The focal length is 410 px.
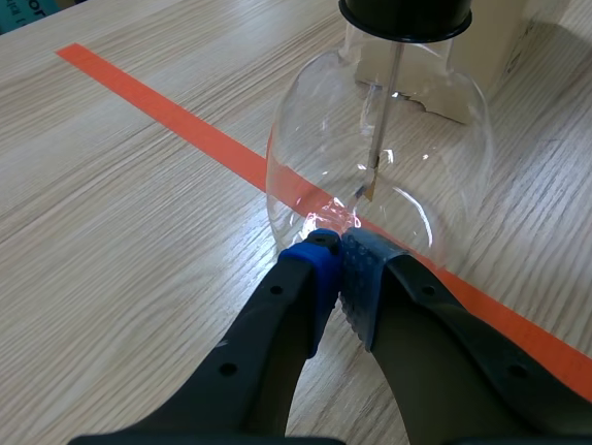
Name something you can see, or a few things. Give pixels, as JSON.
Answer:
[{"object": "flask", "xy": [388, 171]}]

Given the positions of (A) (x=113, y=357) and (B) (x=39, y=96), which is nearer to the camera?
(A) (x=113, y=357)

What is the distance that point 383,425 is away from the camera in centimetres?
15.6

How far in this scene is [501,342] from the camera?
3.21 inches

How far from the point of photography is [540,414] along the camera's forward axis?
63mm

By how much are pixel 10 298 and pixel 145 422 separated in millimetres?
176

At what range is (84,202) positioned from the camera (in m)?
0.234

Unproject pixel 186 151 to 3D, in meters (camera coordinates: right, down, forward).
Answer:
(-0.068, -0.044, 0.256)

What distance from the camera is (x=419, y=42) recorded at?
11.5 centimetres

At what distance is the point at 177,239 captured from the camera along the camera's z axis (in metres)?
0.216

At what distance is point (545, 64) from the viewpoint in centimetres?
30.4

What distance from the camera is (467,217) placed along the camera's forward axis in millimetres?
218

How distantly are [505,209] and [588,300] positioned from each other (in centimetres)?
6.1

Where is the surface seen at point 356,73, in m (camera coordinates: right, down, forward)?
(0.020, -0.048, 0.132)

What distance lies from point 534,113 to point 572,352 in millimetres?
169

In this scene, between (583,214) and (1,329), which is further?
(583,214)

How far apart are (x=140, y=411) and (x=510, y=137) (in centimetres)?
25.6

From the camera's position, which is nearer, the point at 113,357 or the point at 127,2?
the point at 113,357
